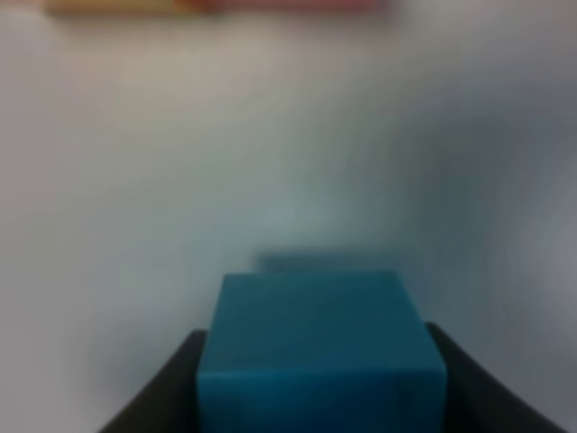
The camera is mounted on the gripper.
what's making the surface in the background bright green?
it's not green, it's greyish
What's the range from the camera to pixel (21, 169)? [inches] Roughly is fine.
6 in
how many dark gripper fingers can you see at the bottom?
there are two dark fingers.
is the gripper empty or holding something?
holding something
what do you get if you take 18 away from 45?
27
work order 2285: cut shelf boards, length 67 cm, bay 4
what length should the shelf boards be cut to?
67 cm
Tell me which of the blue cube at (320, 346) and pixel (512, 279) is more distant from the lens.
pixel (512, 279)
